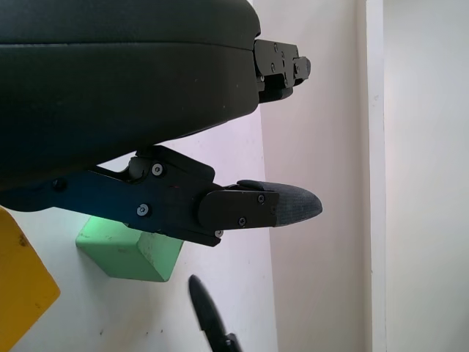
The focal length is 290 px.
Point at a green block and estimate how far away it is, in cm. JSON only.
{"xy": [133, 253], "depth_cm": 16.1}
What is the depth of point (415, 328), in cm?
63.0
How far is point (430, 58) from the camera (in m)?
0.53
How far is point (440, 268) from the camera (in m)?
0.59
